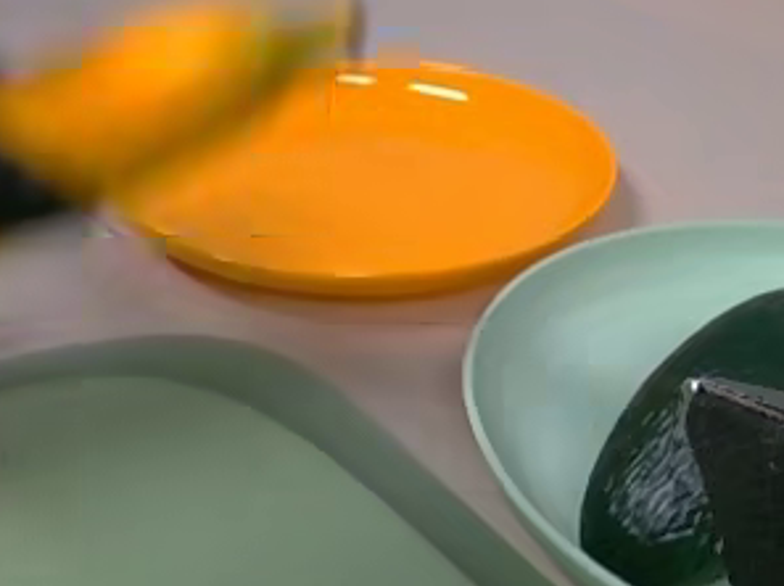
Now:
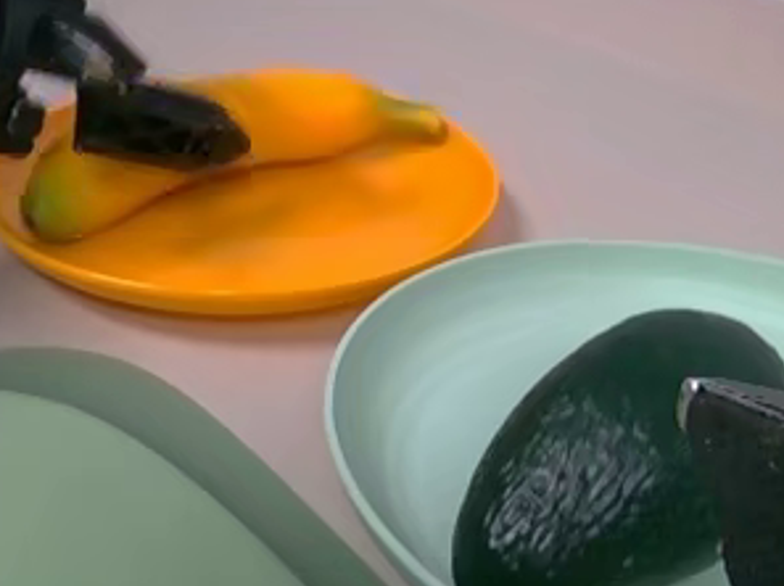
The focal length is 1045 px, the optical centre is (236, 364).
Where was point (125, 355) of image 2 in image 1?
[258, 336]
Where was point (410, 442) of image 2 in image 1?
[538, 418]
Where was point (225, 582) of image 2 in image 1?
[366, 549]
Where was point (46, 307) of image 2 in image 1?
[180, 291]
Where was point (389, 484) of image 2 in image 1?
[519, 458]
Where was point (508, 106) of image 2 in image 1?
[623, 86]
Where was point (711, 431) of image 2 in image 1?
on the gripper
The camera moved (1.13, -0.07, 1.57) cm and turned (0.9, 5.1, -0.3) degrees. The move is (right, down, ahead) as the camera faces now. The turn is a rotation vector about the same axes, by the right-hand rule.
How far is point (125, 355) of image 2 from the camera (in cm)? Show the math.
Same point in image 1: (258, 336)
Lens distortion: small
Without the rotation = (258, 336) rotated by (-0.9, -5.1, 0.3) degrees = (165, 352)
Disparity in x = 165 − 125 = 40 px
Pixels from centre = 165 − 236 = -71 px
Depth = (focal length × move right − pixels from centre × move ahead) ÷ disparity = (1045 × 1.13 − (-71) × 1.57) ÷ 40 = (1180.85 − (-111.47)) ÷ 40 = 1292.32 ÷ 40 = 32.3 cm
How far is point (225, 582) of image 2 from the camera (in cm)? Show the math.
Same point in image 1: (366, 549)
Lens distortion: small
Without the rotation = (366, 549) rotated by (-0.9, -5.1, 0.3) degrees = (272, 565)
Disparity in x = 272 − 225 = 47 px
Pixels from centre = 272 − 236 = 36 px
Depth = (focal length × move right − pixels from centre × move ahead) ÷ disparity = (1045 × 1.13 − 36 × 1.57) ÷ 47 = (1180.85 − 56.52) ÷ 47 = 1124.33 ÷ 47 = 23.9 cm
